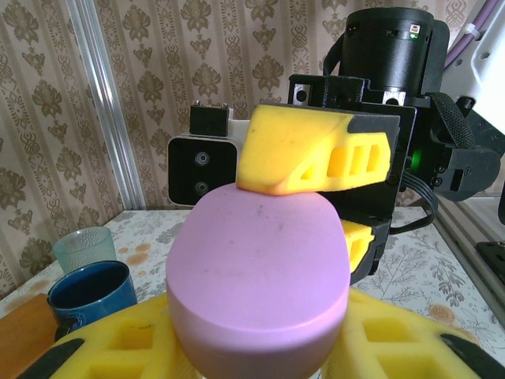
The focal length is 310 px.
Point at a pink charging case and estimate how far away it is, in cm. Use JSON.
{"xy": [258, 272], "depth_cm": 5.8}
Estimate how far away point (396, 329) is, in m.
0.07
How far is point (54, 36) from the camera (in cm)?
62.2
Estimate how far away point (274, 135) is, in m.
0.10
